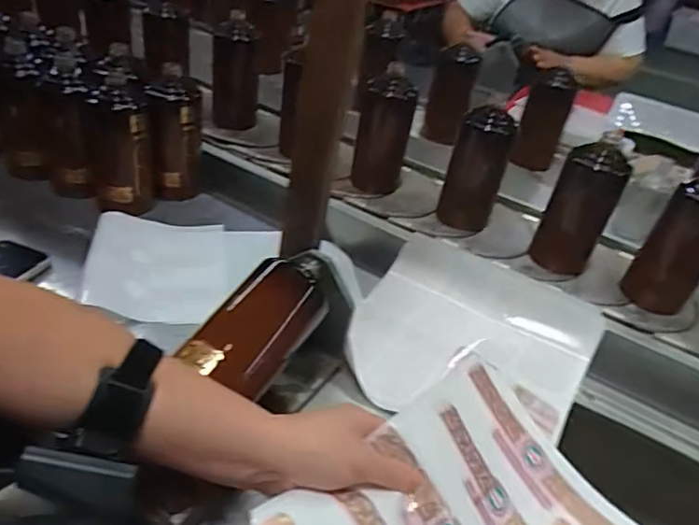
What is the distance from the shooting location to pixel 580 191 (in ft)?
2.421

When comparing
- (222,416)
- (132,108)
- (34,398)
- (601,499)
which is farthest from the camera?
(132,108)

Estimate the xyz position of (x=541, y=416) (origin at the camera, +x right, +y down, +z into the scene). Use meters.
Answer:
(0.207, 0.166, 0.603)

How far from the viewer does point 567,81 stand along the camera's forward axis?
97.7cm

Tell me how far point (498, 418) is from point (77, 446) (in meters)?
0.366

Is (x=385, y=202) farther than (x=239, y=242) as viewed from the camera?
Yes

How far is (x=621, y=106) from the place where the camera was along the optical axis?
1.487 m

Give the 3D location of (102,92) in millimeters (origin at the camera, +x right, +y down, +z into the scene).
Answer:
(-307, -210, 674)

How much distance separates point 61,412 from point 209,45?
1112 millimetres

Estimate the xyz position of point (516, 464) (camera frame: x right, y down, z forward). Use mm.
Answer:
(153, 185, 511)

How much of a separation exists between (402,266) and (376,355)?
186 mm

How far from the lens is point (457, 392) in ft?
1.665

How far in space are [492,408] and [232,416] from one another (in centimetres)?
26.4

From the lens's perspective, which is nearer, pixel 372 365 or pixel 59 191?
pixel 372 365

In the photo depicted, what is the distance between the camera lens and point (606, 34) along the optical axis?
1.492 meters

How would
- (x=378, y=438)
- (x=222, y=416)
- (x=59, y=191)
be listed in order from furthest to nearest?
(x=59, y=191) > (x=378, y=438) > (x=222, y=416)

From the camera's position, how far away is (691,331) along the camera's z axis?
28.28 inches

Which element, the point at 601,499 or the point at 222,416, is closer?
the point at 222,416

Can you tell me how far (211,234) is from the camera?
0.757m

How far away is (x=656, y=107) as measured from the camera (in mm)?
1520

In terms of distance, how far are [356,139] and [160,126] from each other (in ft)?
1.145

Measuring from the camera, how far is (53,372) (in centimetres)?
32.8

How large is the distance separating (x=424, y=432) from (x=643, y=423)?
0.317 meters
